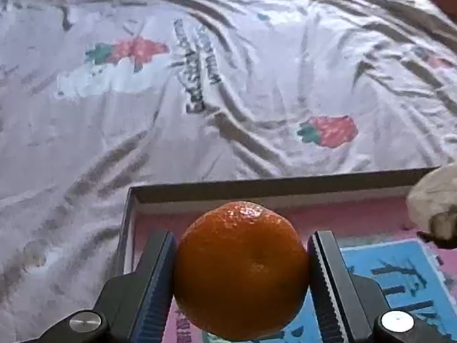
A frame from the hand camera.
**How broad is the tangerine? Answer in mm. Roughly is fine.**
37 mm

